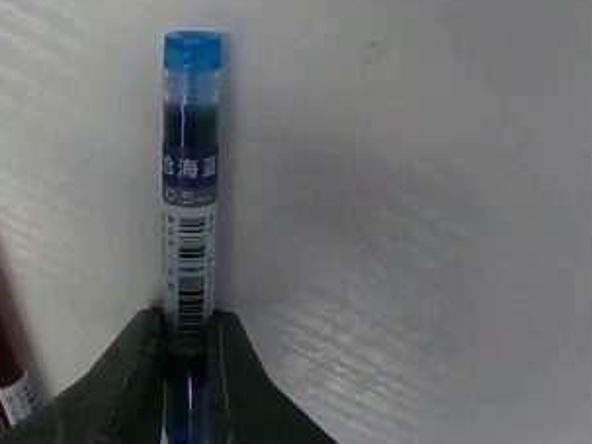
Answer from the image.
Input: Estimate the camera's range to the point at <6, 182>. Use a full sentence.
Output: Measured from the camera, the point at <6, 182> is 5.2 inches away.
Input: Depth of the point at <510, 394> minus depth of the blue pen located at <188, 218>? Use a full sentence.
Output: The range offset of the point at <510, 394> beyond the blue pen located at <188, 218> is 1.2 inches.
Input: The point at <329, 118> — depth? Use a full sentence.
Output: The point at <329, 118> has a depth from the camera of 5.3 inches.
Input: I'd like the distance from the camera to the point at <198, 204>. Use a full sentence.
Output: The distance between the lens and the point at <198, 204> is 5.1 inches.
Input: How far back from the lens is the point at <262, 143>? Use a full sentence.
Output: The estimated depth of the point at <262, 143> from the camera is 5.3 inches.
Input: The point at <118, 143> — depth? Use a full sentence.
Output: The point at <118, 143> appears at a camera distance of 5.2 inches.
Input: what depth is the point at <385, 71> at
Use a full sentence.
Output: The depth at the point at <385, 71> is 5.2 inches.
